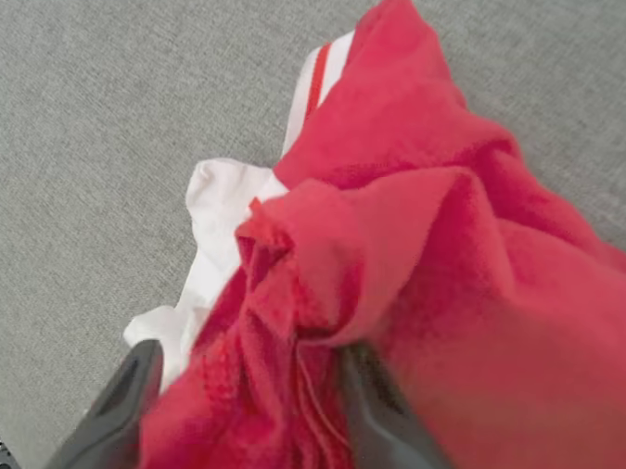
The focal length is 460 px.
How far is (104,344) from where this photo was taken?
172 millimetres

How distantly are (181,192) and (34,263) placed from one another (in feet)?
0.266

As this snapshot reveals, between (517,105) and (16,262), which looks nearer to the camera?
(517,105)

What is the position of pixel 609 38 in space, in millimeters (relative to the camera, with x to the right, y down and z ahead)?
(80, -53, 141)

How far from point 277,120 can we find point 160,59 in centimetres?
5.7

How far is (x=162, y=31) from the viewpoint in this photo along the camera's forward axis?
0.582 ft

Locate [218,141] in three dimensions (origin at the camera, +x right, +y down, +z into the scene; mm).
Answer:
(-34, -33, 164)

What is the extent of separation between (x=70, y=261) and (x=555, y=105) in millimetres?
177

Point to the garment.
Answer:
[526,310]

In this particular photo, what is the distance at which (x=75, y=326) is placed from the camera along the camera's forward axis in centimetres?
17.7

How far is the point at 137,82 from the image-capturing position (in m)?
0.177

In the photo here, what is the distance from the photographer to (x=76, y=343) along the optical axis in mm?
176

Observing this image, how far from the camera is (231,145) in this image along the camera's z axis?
16.3cm

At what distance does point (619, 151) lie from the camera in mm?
135

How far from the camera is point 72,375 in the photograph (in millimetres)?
177

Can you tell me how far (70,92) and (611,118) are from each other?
0.190 m

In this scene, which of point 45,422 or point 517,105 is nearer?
point 517,105
